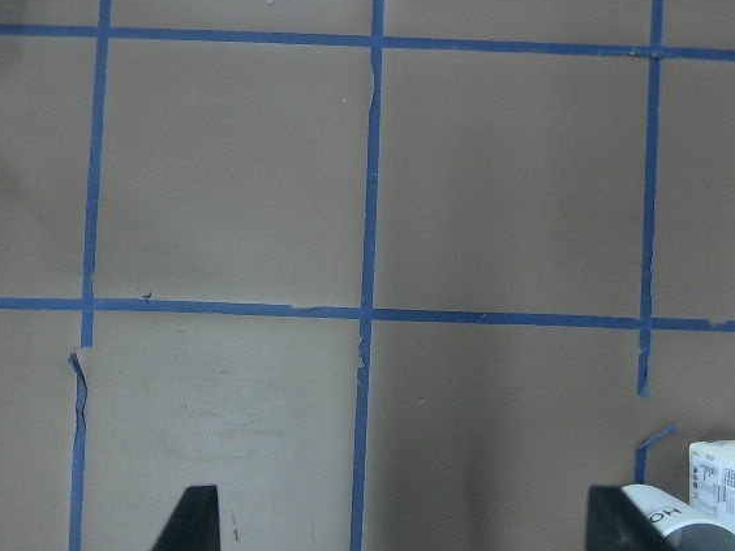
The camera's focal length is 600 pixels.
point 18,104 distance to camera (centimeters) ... 52.0
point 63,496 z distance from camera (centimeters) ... 50.6
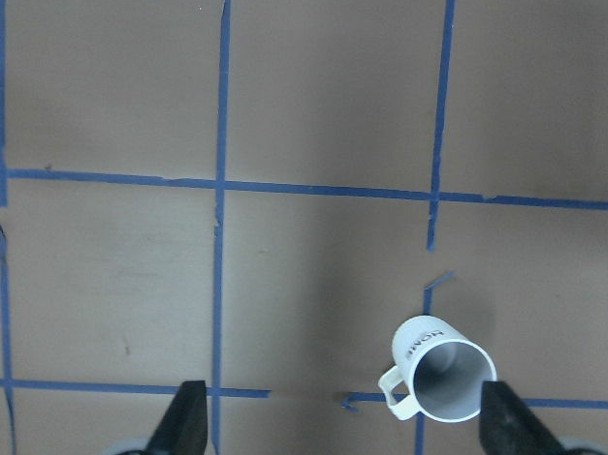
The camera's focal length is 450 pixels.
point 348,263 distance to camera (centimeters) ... 51.0
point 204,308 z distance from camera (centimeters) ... 51.1
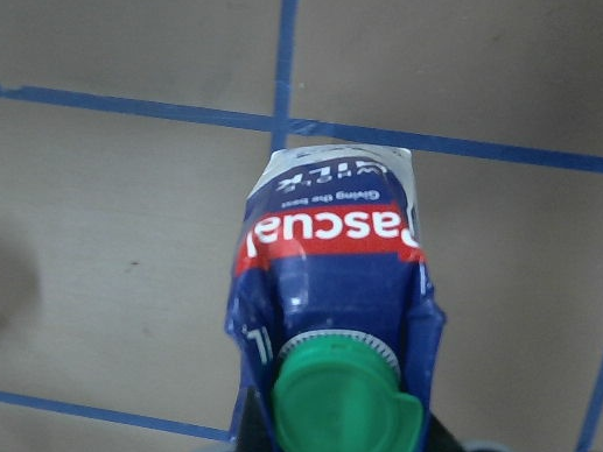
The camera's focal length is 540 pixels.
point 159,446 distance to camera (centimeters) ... 42.7
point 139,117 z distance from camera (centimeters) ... 35.6
